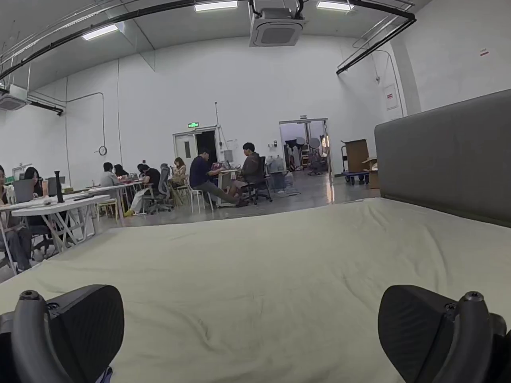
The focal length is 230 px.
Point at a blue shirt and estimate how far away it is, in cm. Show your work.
Pixel: (199, 169)
Edge pixels: (200, 155), (200, 184)
Size in pixels = 184 - 155 = 29 px
Physical size ≈ 54.8 cm
Depth = focal length * physical size / size in pixels = 230 * 54.8 / 29 = 434.6 cm
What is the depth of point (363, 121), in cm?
729.2
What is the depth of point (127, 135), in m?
6.85
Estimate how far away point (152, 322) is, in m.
0.43
